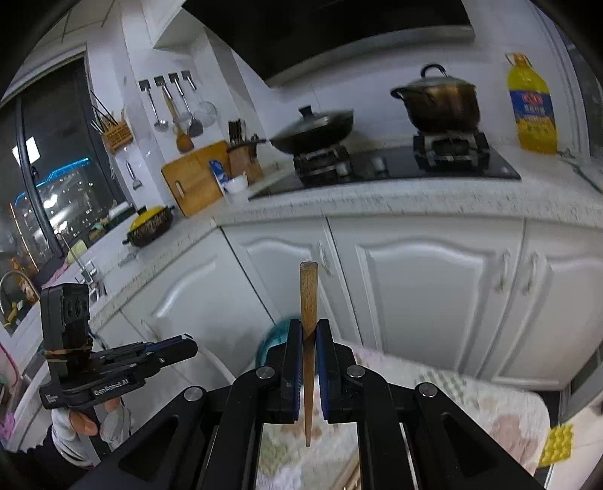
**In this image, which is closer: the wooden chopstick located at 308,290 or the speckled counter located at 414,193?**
The wooden chopstick.

